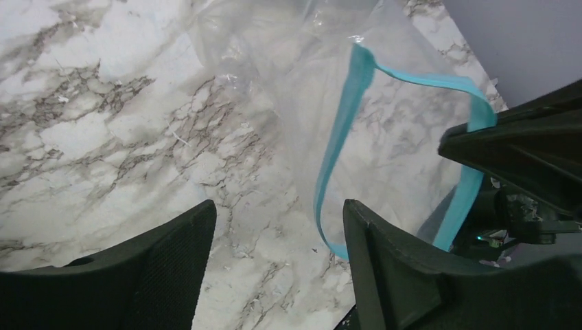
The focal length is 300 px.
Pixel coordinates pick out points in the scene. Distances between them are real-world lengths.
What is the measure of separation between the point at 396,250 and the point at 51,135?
35.1cm

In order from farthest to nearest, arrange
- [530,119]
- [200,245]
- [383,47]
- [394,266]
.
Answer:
[383,47]
[530,119]
[200,245]
[394,266]

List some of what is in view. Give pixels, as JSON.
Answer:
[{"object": "zipper", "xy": [336, 152]}]

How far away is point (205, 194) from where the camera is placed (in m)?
0.345

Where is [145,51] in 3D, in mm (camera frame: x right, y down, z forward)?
(-175, -137, 346)

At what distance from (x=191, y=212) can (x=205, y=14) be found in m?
0.350

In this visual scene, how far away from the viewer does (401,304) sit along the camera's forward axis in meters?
0.072

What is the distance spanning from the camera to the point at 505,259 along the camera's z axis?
1.685 ft

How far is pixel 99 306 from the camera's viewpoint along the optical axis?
0.058 meters

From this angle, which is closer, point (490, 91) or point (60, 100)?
point (60, 100)

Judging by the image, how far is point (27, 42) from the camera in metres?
0.303

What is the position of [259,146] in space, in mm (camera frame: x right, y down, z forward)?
(-43, -29, 382)

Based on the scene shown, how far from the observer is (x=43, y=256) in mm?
277

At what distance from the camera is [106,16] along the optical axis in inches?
13.25

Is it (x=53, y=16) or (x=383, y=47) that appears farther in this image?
(x=383, y=47)

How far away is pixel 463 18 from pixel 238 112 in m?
0.534

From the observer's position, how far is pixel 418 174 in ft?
1.568

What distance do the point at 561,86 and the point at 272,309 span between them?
25.95 inches
